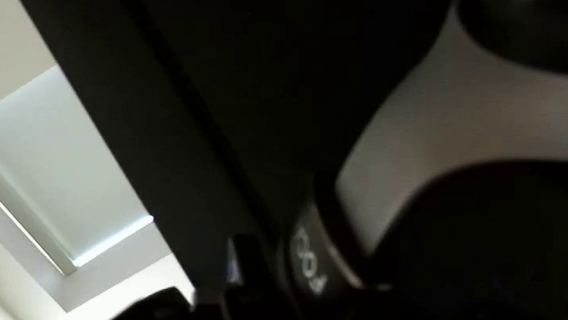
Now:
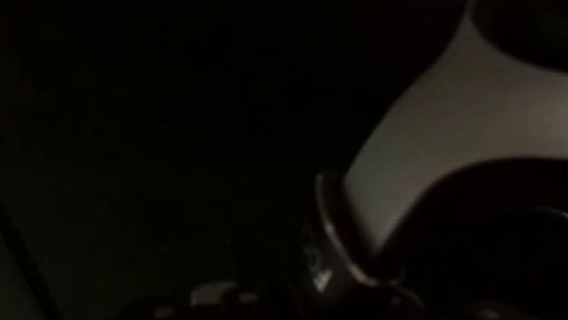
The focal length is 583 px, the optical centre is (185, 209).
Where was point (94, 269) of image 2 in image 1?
[212, 32]
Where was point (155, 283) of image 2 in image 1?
[278, 42]
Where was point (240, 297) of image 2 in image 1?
on the gripper
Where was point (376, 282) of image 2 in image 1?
on the gripper
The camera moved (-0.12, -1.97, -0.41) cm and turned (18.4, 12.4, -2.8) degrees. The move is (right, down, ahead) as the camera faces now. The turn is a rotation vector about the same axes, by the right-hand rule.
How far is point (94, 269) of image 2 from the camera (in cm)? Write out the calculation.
In image 1: (212, 32)
Lens distortion: small
Without the rotation = (212, 32) rotated by (-18.4, -12.4, 2.8) degrees = (89, 222)
Shift in y = 222 - 269 = -47 px
Pixels from centre = 222 - 209 = 13 px
Depth = (focal length × move down - pixels from centre × move ahead) / shift = (583 × (-1.97) - 13 × (-0.41)) / (-47) = (-1148.51 - (-5.33)) / (-47) = -1143.18 / (-47) = 24.3 cm
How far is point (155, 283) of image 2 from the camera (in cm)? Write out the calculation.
In image 1: (278, 42)
Lens distortion: small
Without the rotation = (278, 42) rotated by (-18.4, -12.4, 2.8) degrees = (152, 236)
Shift in y = 236 - 283 = -47 px
Pixels from centre = 236 - 209 = 27 px
Depth = (focal length × move down - pixels from centre × move ahead) / shift = (583 × (-1.97) - 27 × (-0.41)) / (-47) = (-1148.51 - (-11.07)) / (-47) = -1137.44 / (-47) = 24.2 cm
